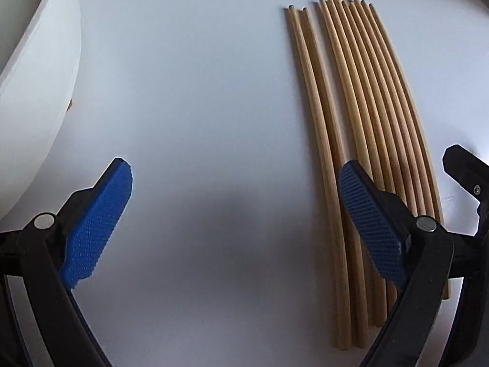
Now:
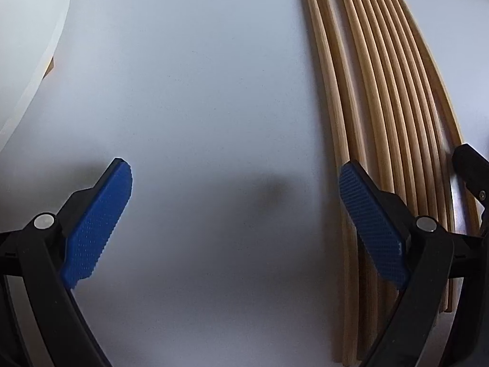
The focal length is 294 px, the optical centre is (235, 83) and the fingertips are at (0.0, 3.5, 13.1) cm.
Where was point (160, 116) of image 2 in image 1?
[171, 142]
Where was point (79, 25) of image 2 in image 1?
[92, 63]
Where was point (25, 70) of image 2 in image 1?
[52, 113]
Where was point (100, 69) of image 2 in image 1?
[115, 104]
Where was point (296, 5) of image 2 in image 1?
[283, 37]
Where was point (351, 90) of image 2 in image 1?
[334, 113]
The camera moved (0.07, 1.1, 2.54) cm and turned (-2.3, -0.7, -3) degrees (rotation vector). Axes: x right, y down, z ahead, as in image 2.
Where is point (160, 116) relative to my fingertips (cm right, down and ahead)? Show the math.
In image 1: (171, 142)
Lens distortion: too large to triangulate
Estimated depth ≈ 14.0 cm
Right of the camera = (x - centre x) × depth / focal length = (160 - 235) × 14.0 / 294 = -3.6 cm
Down from the camera = (y - centre y) × depth / focal length = (116 - 83) × 14.0 / 294 = 1.6 cm
From the fingertips = (right, down, depth) - fingertips = (-3.6, 1.6, 14.0) - (0.0, 3.5, 13.1) = (-3.6, -1.9, 0.9) cm
If I closed now, would that point be between the fingertips? maybe
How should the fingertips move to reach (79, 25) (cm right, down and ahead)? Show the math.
In image 1: (92, 63)
Lens distortion: too large to triangulate
Estimated depth ≈ 16.4 cm
Right of the camera ≈ -9.8 cm
Down from the camera ≈ -3.6 cm
From the fingertips = (right, down, depth) - fingertips = (-9.8, -3.6, 16.4) - (0.0, 3.5, 13.1) = (-9.8, -7.1, 3.3) cm
If I closed now, would that point be between the fingertips? no
